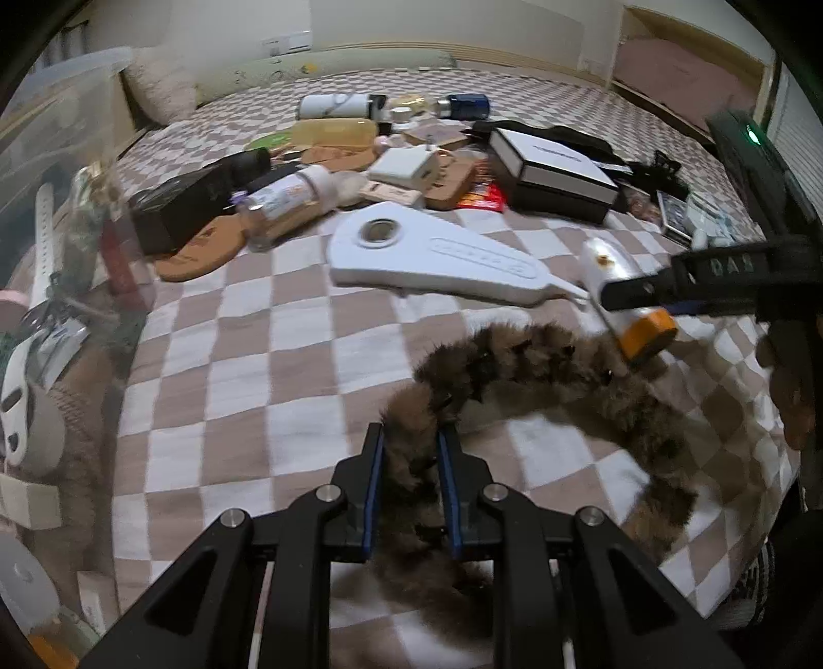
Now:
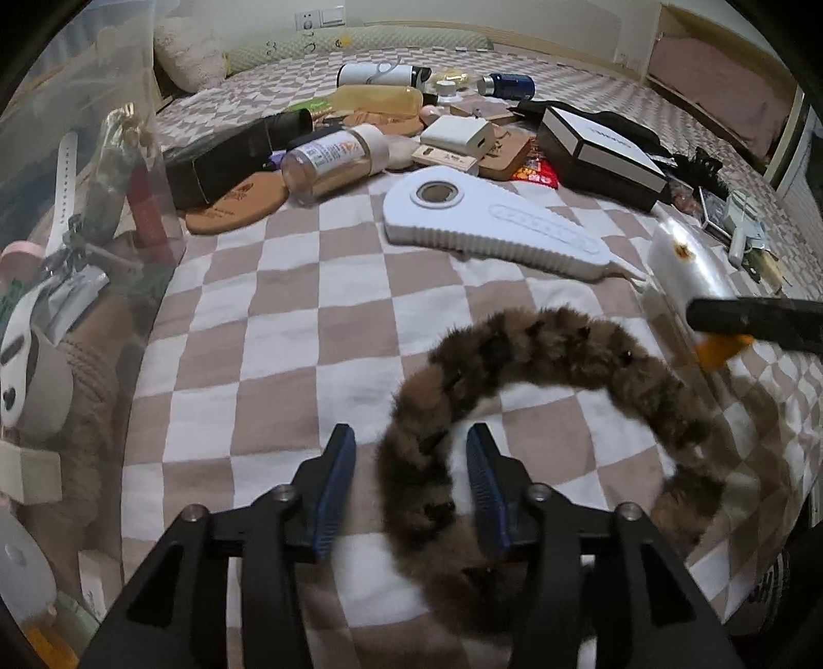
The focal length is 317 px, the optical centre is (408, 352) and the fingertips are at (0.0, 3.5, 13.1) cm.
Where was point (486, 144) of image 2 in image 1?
[432, 174]
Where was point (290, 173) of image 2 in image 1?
[247, 218]
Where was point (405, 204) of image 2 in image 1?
[348, 245]
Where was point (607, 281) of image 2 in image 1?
[547, 304]
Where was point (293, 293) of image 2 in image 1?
[248, 338]
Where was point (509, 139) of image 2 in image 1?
[455, 166]
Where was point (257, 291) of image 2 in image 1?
[217, 338]
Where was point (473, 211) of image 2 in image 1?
[412, 247]
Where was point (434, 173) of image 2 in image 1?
[377, 211]
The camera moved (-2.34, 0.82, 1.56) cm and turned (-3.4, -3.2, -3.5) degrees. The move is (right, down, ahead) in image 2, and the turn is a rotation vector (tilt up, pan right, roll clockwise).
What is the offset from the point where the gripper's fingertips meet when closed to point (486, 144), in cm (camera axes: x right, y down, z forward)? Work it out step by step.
Same point in image 1: (432, 174)
Lens distortion: too large to triangulate
Estimated depth ≈ 22.5 cm
Right of the camera ≈ 6.8 cm
Down from the camera ≈ -18.0 cm
From the fingertips = (right, down, depth) - fingertips = (6.8, -18.0, 22.5) - (0.0, 3.5, 13.1) = (6.8, -21.5, 9.4) cm
Between the fingers? no
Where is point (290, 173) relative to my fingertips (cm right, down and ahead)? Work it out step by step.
Same point in image 1: (247, 218)
Lens distortion: too large to triangulate
Estimated depth ≈ 20.3 cm
Right of the camera ≈ -9.0 cm
Down from the camera ≈ -13.7 cm
From the fingertips = (right, down, depth) - fingertips = (-9.0, -13.7, 20.3) - (0.0, 3.5, 13.1) = (-9.0, -17.2, 7.2) cm
Between the fingers? no
